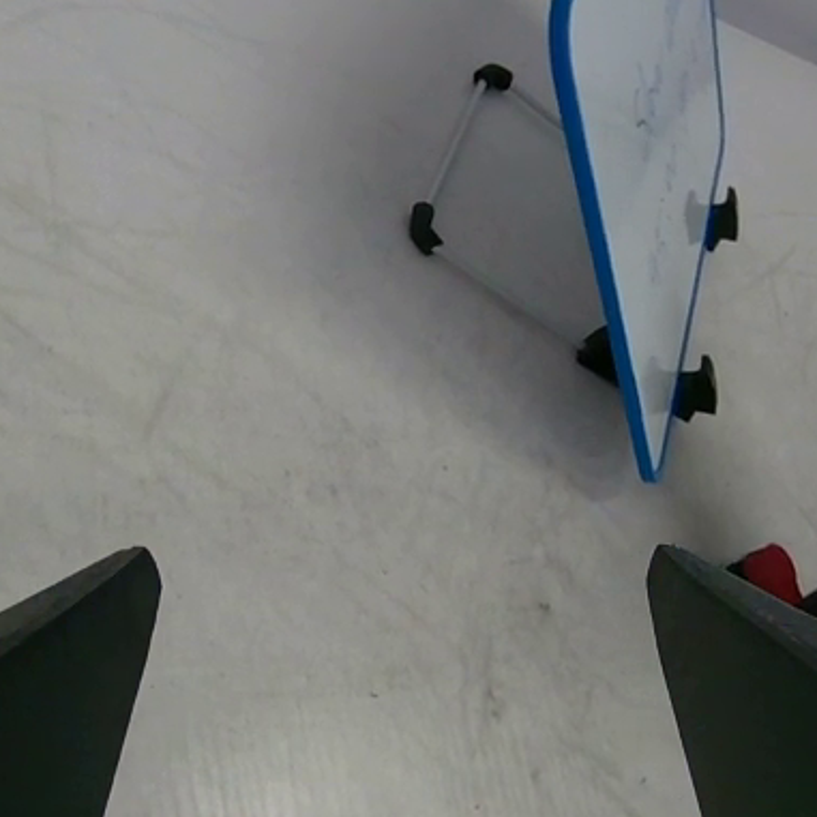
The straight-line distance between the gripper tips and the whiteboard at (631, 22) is 0.253 meters.
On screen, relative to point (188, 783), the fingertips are higher.
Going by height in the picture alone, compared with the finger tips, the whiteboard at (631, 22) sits higher.
